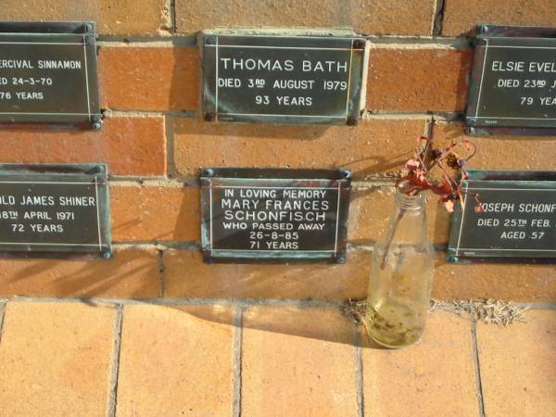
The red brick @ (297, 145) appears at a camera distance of 39.1in.
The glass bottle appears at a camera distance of 39.9in.
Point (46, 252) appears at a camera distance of 40.6in.
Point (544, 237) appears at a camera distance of 40.6in.
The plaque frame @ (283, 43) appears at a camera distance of 37.4in.
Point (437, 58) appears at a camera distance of 37.9in.
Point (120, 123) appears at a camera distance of 38.7in.
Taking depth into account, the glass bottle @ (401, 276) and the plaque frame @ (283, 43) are 9.4in apart.
